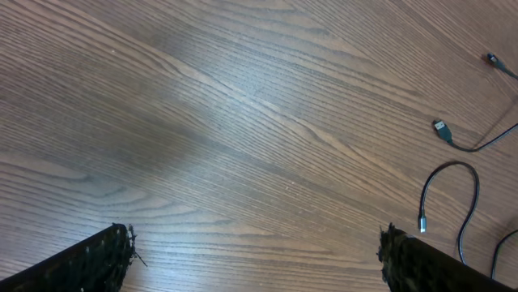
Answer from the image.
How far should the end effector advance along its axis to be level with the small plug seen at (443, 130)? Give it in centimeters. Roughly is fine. Around 32 centimeters forward.
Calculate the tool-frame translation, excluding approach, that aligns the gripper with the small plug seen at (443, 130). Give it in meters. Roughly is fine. It's 0.30 meters right and 0.09 meters down.
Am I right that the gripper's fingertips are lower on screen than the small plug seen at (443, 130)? Yes.
